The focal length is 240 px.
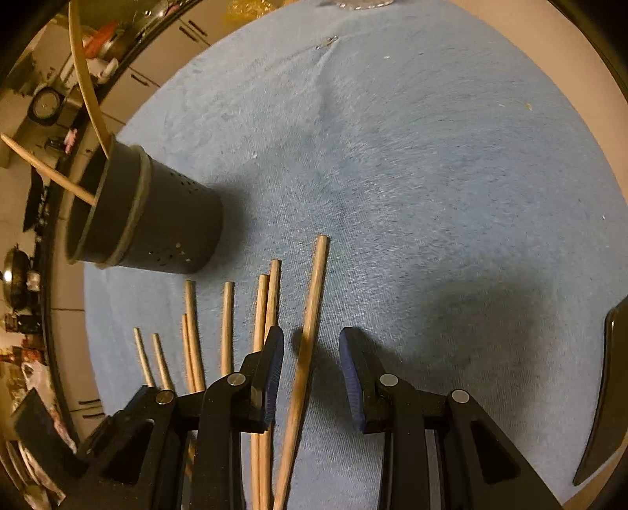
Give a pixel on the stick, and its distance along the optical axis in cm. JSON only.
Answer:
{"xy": [314, 290], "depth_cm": 12.8}

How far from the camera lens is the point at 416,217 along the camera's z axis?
11.3cm

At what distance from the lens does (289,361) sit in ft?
0.429

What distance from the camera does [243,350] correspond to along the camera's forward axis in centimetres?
14.3

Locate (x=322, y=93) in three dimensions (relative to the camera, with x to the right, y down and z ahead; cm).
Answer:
(0.9, -13.2, 14.3)

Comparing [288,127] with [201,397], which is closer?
[201,397]

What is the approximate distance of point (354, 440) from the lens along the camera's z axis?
11.0cm

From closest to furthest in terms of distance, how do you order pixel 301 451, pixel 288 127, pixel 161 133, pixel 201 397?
pixel 201 397
pixel 301 451
pixel 288 127
pixel 161 133

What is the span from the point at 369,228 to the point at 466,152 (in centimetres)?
7.6

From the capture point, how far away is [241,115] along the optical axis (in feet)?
0.562

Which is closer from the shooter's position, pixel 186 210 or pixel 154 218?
pixel 154 218

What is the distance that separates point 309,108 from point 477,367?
0.632 ft

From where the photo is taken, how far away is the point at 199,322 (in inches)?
6.32

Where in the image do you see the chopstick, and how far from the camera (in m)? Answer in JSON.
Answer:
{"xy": [306, 345], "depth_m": 0.125}

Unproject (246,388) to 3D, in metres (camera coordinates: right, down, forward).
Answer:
(-0.021, 0.040, 0.074)

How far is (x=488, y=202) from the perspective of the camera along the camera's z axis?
98 mm

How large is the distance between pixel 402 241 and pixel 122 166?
148 millimetres

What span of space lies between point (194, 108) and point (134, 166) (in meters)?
0.176

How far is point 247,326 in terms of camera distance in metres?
0.144
